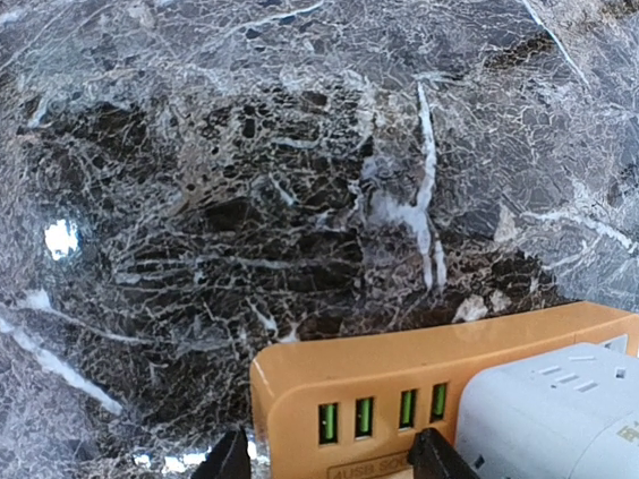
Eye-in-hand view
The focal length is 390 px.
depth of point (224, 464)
0.071 m
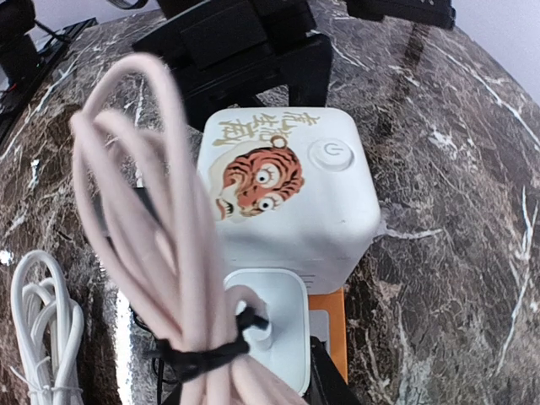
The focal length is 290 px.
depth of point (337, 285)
0.113 m
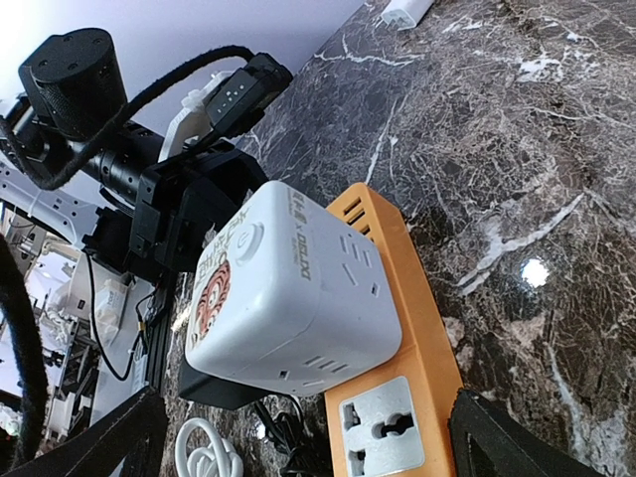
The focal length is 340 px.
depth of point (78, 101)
0.160 m
